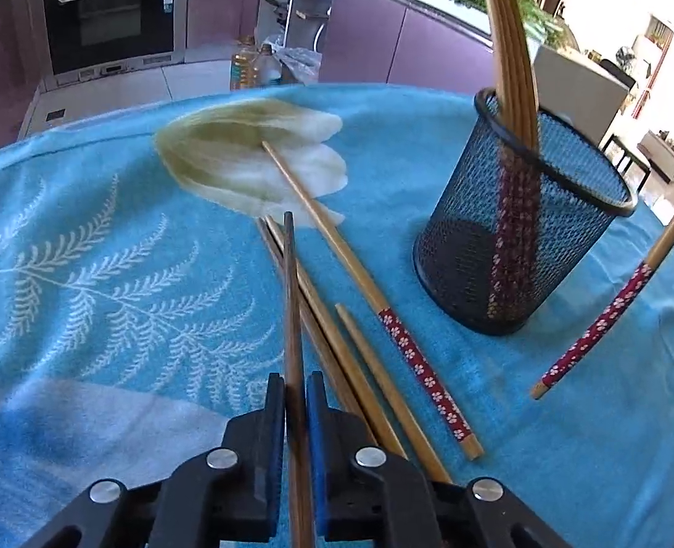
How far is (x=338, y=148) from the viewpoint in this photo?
250 mm

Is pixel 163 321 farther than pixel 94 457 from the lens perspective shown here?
Yes

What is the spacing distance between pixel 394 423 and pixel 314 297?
0.066 metres

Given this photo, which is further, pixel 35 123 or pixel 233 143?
pixel 35 123

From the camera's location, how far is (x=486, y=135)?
0.459ft

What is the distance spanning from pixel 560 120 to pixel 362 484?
0.196 meters

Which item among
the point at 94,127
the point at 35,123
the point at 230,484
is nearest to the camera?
the point at 230,484

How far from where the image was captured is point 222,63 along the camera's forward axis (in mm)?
1991

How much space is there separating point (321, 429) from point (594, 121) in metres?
1.148

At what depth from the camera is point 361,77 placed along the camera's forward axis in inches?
43.40

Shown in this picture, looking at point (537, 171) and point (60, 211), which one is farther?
point (60, 211)

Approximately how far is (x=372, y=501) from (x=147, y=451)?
0.088 m

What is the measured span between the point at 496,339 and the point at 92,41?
2356 millimetres

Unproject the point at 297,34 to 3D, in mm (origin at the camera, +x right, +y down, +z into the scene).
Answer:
(-145, -1071, 1448)

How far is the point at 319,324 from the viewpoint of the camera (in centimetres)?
16.4

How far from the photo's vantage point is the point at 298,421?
4.29 inches

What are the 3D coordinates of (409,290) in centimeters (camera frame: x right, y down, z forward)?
(3.6, 0.8, 18.9)

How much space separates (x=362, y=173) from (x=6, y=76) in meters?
1.789

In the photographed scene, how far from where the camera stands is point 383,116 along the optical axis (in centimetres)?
28.5

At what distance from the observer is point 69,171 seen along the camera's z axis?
17.1 cm

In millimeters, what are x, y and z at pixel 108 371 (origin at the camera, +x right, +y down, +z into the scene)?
(-89, 38, 126)

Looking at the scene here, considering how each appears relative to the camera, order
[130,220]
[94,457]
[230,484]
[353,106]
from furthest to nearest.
[353,106] > [130,220] > [94,457] > [230,484]

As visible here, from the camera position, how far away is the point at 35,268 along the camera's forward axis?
0.454ft
